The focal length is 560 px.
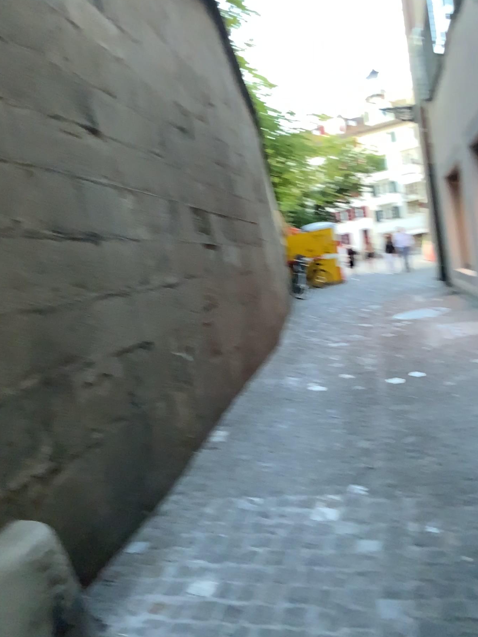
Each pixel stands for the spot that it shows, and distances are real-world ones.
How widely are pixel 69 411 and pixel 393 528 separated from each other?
1462mm

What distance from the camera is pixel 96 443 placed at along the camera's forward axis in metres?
2.52

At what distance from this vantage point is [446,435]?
3.26 metres

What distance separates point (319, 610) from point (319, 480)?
104 cm

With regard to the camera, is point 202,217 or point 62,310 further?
point 202,217

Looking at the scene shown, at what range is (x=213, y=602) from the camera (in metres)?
2.06

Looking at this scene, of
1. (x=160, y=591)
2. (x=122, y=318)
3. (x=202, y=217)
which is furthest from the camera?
(x=202, y=217)

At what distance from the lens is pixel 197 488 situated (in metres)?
3.02

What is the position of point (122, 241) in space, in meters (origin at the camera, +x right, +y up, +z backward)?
(-0.60, 0.40, -2.90)

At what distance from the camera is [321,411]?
13.2ft

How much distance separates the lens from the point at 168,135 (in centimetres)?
375

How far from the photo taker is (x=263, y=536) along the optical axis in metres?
2.48

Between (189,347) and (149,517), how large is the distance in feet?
3.52

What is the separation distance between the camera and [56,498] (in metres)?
2.35

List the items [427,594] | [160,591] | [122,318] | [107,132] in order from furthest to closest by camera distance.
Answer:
[107,132] → [122,318] → [160,591] → [427,594]

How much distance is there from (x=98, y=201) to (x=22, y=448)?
1232 mm

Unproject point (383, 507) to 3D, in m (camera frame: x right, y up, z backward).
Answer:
(0.66, -0.86, -2.56)

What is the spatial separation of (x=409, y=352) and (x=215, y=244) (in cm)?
199

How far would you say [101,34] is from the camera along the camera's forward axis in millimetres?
3419

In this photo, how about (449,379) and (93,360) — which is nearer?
(93,360)

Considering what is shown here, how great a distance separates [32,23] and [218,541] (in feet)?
8.12

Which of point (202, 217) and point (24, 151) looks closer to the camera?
point (24, 151)

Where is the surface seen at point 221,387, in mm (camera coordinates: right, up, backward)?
(-130, -501, -4084)
